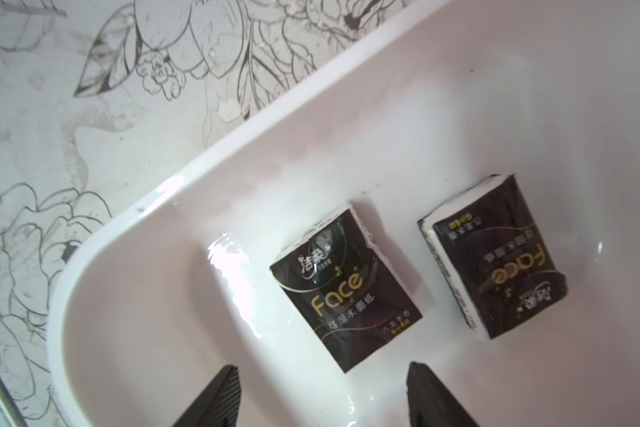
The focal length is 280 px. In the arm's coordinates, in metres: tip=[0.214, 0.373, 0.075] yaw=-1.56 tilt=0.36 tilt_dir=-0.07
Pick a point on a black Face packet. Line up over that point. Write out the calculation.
Black Face packet: pixel (333, 272)
Spot straight below the gripper: (324, 326)
Gap right in the image ~ 0.004 m
Gap up in the image ~ 0.025 m
Image right, in the arm's axes = (cos(yaw), sin(yaw)) = (cos(-1.56), sin(-1.56)) = (0.011, -1.000)
Image up, in the arm's axes = (-sin(yaw), cos(yaw)) = (1.000, 0.011)
Move = gap right * image right + gap up * image up = 0.004 * (0.011, -1.000) + 0.025 * (1.000, 0.011) = (0.025, -0.004) m
Target = tip + move = (0.214, 0.373) + (0.025, -0.004) = (0.239, 0.369) m
Length of the move = sqrt(0.025**2 + (-0.004)**2) = 0.025 m
Lined up already (within 0.02 m)? 0.025 >= 0.02, so no
